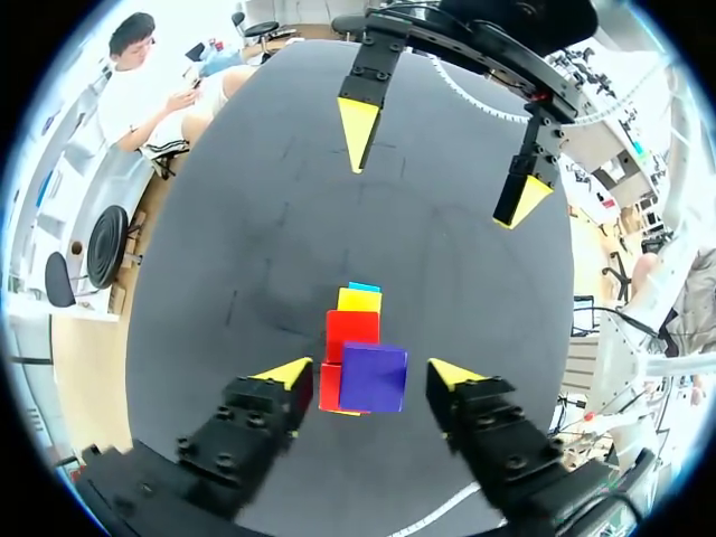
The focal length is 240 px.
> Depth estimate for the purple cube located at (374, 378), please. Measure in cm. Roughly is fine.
10
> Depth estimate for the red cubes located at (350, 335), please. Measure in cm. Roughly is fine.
13
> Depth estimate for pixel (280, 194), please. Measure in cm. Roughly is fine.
27
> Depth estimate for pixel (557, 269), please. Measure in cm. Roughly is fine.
30
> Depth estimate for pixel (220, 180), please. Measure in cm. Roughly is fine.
26
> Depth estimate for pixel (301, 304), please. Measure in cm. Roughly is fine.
25
